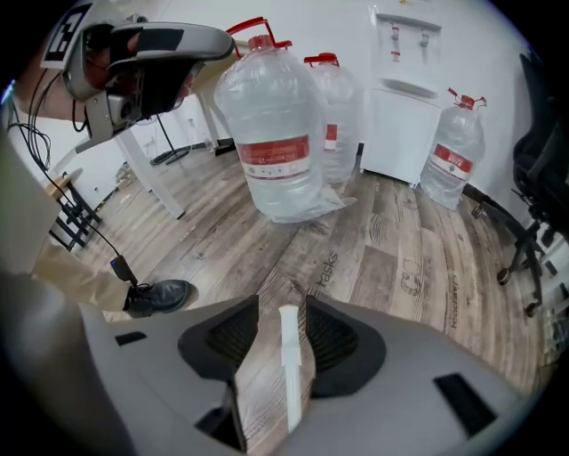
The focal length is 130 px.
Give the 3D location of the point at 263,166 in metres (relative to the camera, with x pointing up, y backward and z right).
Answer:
(0.160, -0.308, -0.054)

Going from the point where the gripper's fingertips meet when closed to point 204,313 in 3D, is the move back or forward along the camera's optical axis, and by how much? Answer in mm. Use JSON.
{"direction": "back", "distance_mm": 42}

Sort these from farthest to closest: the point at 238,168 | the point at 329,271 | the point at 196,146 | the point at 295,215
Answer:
1. the point at 196,146
2. the point at 238,168
3. the point at 295,215
4. the point at 329,271

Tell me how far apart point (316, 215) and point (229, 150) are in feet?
3.769

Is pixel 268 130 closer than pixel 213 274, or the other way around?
pixel 268 130

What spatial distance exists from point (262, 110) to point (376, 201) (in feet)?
1.592

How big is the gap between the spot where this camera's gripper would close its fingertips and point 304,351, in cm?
22.2

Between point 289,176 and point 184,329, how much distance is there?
344mm

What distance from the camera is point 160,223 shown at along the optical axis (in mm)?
516

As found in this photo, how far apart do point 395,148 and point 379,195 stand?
0.778 ft

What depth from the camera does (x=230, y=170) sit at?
0.768 metres

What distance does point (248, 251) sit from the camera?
0.380m

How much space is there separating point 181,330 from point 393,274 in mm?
410

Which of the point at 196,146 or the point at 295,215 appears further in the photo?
the point at 196,146

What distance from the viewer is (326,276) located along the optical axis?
1.021 feet

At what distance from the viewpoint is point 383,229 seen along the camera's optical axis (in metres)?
0.375

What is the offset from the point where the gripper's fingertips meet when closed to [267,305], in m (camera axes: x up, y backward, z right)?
(-0.118, -0.177, -0.036)

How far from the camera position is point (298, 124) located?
24.5cm

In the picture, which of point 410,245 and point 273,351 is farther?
point 410,245

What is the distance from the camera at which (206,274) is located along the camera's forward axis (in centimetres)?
34.2

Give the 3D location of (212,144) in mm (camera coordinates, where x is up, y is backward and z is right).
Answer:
(954, -1223, -803)

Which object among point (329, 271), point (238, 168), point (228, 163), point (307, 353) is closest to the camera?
point (307, 353)

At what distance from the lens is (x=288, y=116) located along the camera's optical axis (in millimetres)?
229

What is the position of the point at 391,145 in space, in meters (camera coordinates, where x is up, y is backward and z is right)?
(0.373, -0.435, 0.462)

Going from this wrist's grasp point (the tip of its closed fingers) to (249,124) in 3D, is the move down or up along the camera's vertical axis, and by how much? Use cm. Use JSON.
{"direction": "up", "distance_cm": 28.6}

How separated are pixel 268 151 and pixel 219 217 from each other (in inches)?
12.99

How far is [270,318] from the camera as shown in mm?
266
